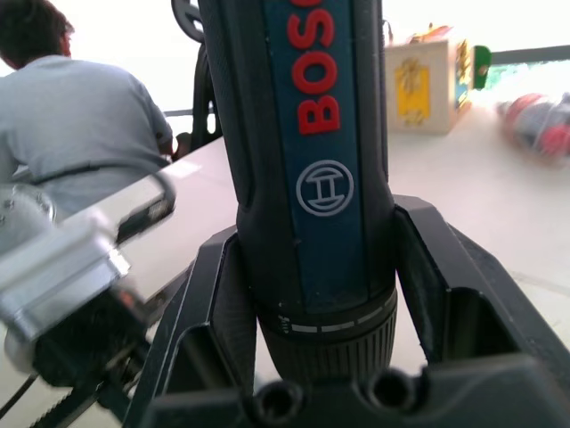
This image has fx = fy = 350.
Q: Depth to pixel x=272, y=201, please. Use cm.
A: 6.9cm
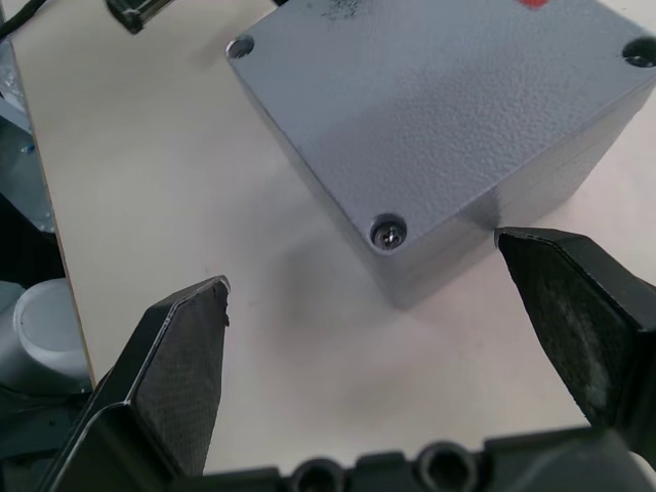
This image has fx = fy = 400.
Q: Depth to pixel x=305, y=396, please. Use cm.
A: 11.7cm
